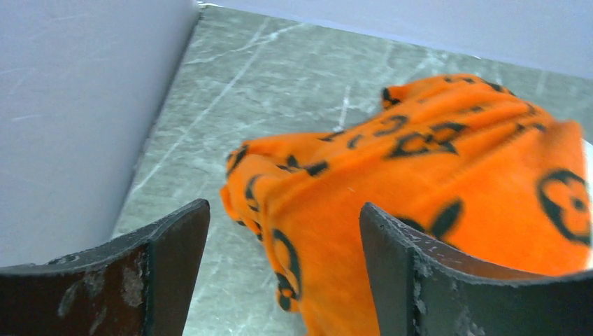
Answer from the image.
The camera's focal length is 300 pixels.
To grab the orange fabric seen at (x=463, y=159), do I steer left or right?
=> Right
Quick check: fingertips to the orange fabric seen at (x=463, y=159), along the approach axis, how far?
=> 5.4 centimeters
